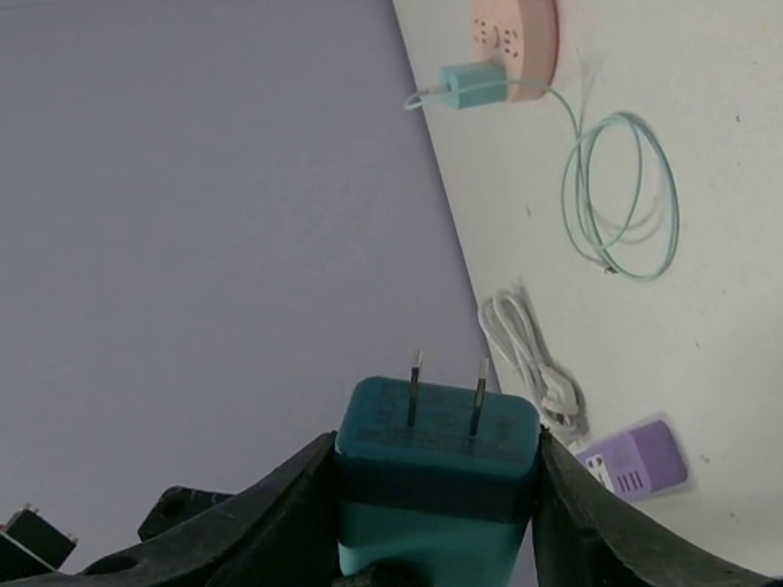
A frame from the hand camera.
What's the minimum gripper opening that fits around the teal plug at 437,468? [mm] 38 millimetres.
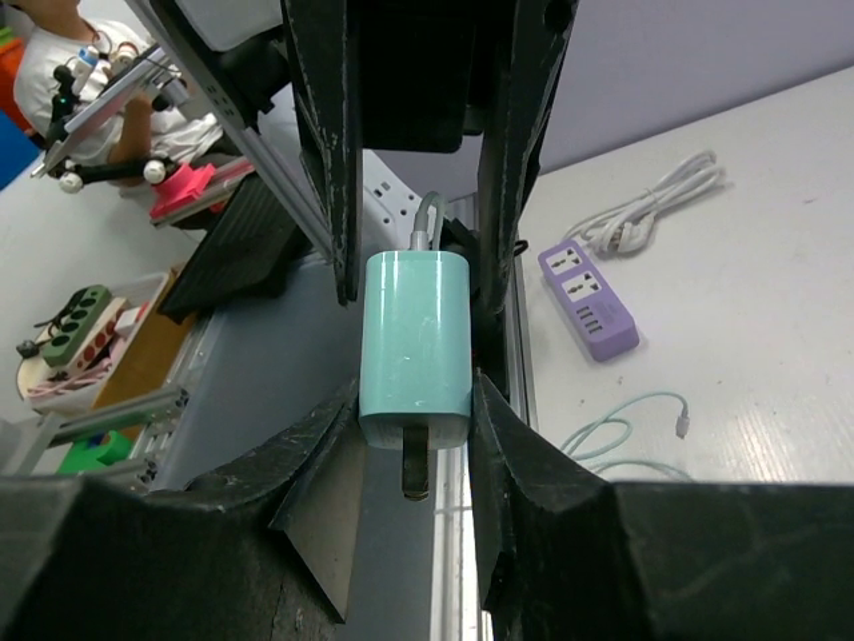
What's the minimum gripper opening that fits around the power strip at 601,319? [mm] 52 millimetres.
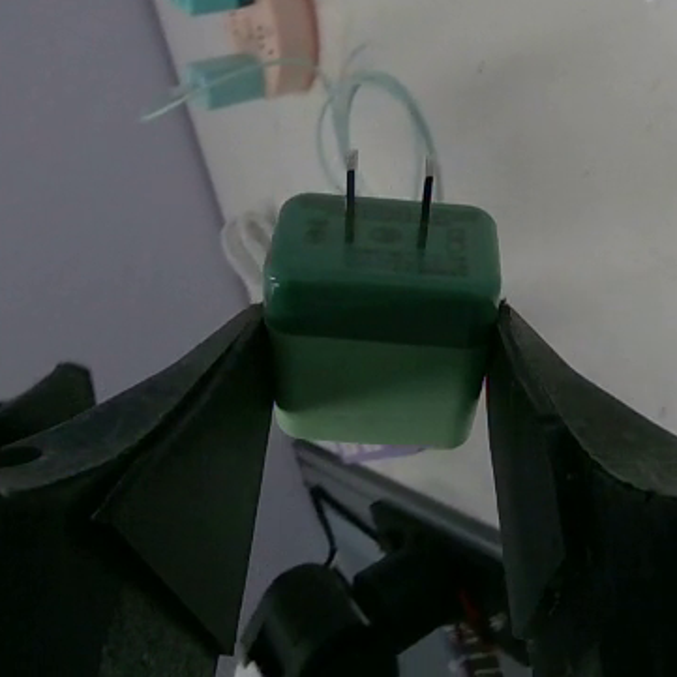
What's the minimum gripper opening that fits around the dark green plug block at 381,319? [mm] 39 millimetres.
